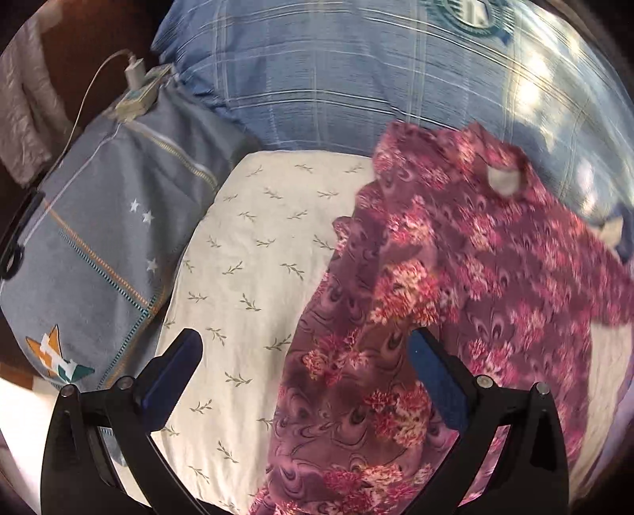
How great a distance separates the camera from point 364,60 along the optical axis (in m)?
0.210

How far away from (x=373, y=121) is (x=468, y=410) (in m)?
0.298

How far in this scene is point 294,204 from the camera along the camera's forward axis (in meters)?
0.259

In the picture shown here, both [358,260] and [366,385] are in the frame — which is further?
[358,260]

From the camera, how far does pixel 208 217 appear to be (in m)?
0.270

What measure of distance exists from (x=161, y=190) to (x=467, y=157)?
0.375 meters

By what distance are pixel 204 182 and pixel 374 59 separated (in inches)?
10.45

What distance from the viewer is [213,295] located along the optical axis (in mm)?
224

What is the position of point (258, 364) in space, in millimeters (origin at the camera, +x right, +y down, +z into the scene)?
(-44, 87, 190)

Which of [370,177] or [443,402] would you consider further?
[370,177]

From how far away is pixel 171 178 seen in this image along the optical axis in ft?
0.845

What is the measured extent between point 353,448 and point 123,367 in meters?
0.245

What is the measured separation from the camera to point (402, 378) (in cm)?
15.2

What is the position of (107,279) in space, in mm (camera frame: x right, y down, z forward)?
(-215, 19, 192)

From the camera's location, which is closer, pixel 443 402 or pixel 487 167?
pixel 443 402

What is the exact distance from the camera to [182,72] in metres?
0.238

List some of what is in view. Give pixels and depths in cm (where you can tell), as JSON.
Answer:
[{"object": "purple-and-pink floral garment", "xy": [456, 277], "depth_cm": 19.5}, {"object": "charger", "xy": [134, 71]}, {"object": "star-print pillow", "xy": [99, 246]}, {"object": "white leaf-print sheet", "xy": [254, 246], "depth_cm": 24.3}, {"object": "blue plaid quilt", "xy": [317, 71], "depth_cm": 23.0}]

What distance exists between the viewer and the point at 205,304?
0.221 meters
